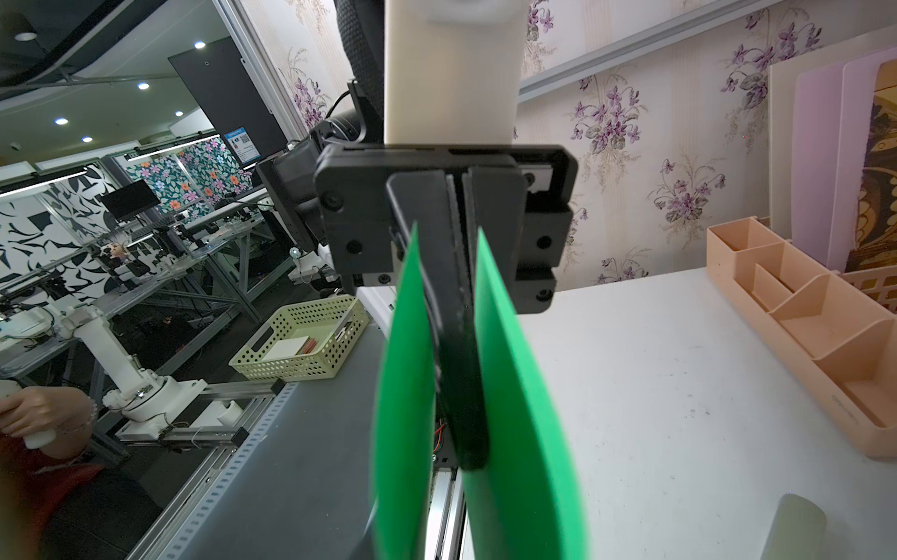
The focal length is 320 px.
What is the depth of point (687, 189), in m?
0.589
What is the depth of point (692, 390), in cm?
42.8
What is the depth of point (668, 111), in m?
0.535
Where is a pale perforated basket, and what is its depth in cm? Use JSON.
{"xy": [313, 319], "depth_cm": 91.5}
